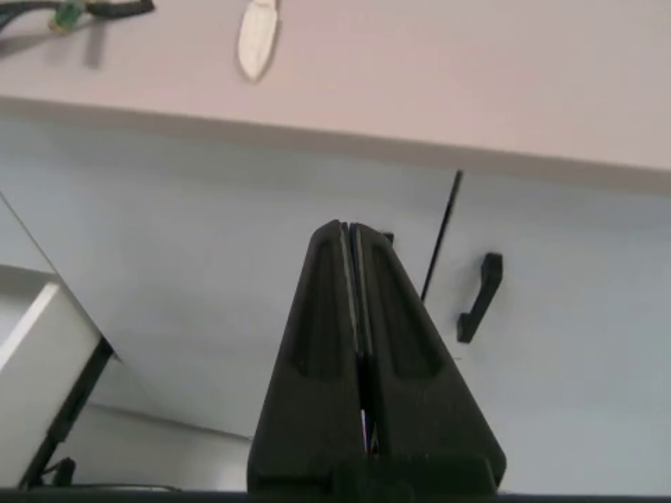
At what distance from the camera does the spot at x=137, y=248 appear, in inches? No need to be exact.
17 in
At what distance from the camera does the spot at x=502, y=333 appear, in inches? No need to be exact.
18 in
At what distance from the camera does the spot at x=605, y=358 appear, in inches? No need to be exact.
18 in
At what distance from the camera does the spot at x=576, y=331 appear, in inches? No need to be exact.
17 in
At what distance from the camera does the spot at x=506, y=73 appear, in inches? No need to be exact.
14 in
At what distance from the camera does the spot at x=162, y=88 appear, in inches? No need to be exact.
12 in
